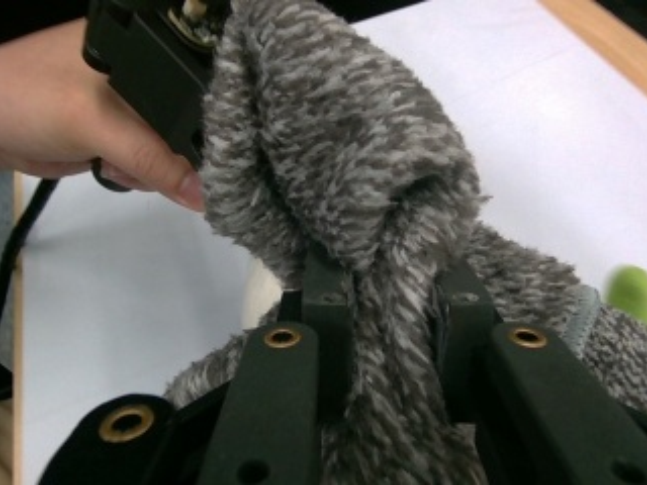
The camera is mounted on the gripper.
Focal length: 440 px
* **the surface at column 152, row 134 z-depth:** 16 cm.
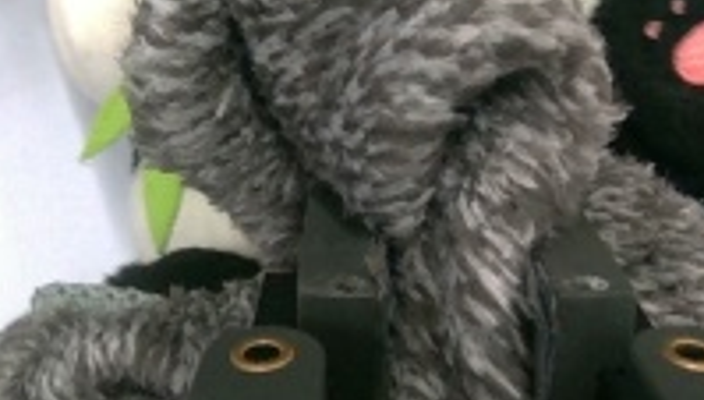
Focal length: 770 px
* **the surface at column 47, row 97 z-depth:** 32 cm.
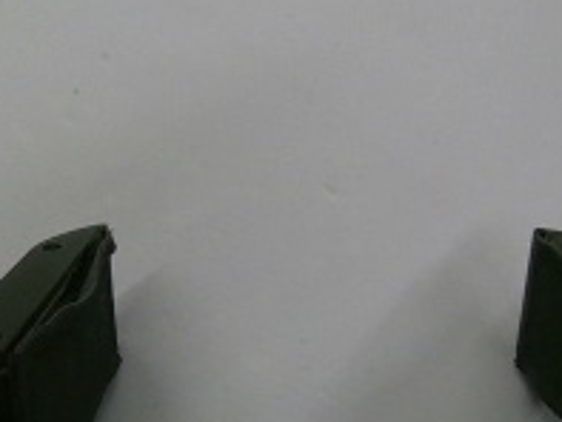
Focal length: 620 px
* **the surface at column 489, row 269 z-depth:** 11 cm.
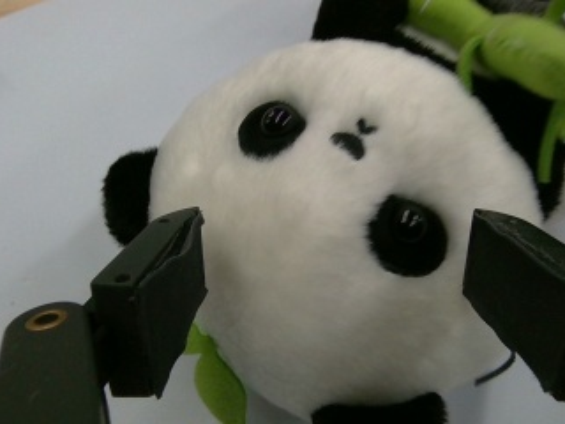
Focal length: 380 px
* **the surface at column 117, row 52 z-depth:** 29 cm.
